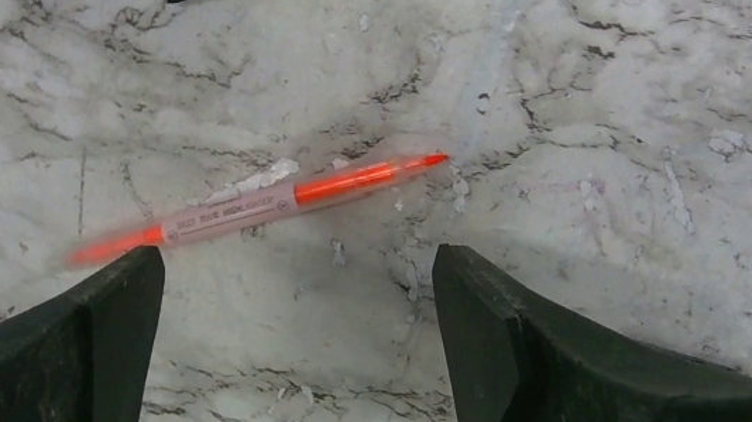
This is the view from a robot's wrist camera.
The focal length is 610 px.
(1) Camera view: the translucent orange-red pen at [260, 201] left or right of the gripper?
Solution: left
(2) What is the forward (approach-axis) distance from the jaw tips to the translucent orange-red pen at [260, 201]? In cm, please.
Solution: 3.8 centimetres
